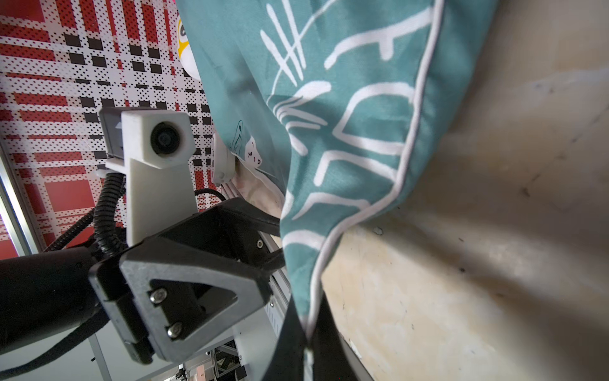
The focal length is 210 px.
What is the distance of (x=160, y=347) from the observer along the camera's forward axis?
0.125m

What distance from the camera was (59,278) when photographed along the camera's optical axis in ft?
0.487

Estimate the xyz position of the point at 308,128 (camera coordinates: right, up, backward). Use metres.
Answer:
(0.002, 0.029, -0.104)

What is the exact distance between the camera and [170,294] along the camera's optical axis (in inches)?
4.85

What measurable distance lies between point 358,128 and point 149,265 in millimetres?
123

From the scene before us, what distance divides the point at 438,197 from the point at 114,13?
698 mm

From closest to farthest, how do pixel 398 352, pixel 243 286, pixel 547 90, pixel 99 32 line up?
pixel 547 90 < pixel 243 286 < pixel 398 352 < pixel 99 32

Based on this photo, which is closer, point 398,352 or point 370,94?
point 370,94

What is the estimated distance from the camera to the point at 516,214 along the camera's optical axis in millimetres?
77

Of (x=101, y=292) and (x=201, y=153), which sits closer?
(x=101, y=292)

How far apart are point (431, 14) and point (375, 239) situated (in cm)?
10.8

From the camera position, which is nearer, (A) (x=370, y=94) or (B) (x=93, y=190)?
(A) (x=370, y=94)

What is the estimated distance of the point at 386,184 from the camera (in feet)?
0.263

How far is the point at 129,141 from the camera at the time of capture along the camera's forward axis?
0.425ft

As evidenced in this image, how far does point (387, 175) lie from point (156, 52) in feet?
2.156

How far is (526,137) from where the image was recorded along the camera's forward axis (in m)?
0.072

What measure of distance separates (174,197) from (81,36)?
55.7 centimetres

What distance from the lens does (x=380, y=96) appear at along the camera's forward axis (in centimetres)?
8.1

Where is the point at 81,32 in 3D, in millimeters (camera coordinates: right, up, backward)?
(-465, 306, -441)

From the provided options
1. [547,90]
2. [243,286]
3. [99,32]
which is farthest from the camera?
[99,32]

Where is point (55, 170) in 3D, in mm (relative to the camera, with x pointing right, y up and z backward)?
(-546, 40, -467)

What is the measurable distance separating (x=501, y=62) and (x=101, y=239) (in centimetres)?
22.7

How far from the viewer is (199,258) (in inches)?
4.49
